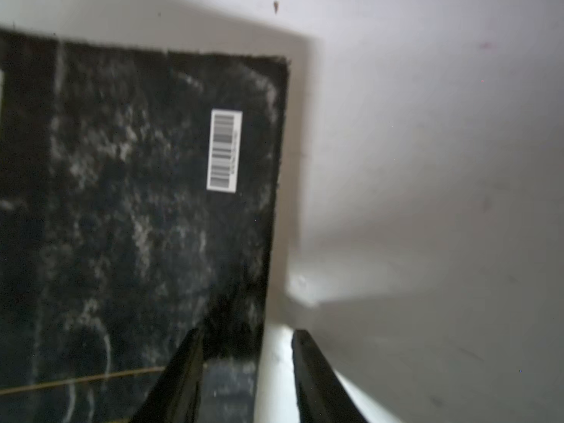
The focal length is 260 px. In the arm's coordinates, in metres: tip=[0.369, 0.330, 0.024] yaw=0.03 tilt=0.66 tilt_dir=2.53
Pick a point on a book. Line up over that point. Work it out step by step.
Book: at (132, 207)
Spot straight below the gripper: (257, 326)
Gap right in the image ≈ -0.042 m
Gap up in the image ≈ 0.045 m
Image right, in the arm's axes = (cos(yaw), sin(yaw)) = (cos(0.03), sin(0.03)) = (1.000, 0.030)
Image up, in the arm's axes = (-sin(yaw), cos(yaw)) = (-0.030, 1.000)
Move = gap right × image right + gap up × image up = -0.042 × (1.000, 0.030) + 0.045 × (-0.030, 1.000) = (-0.043, 0.044) m
Target = tip + move = (0.369, 0.330) + (-0.043, 0.044) = (0.326, 0.374) m
Length of the move = √((-0.043)² + 0.044²) = 0.062 m
Already lined up (within 0.02 m)? 0.062 ≥ 0.02, so no
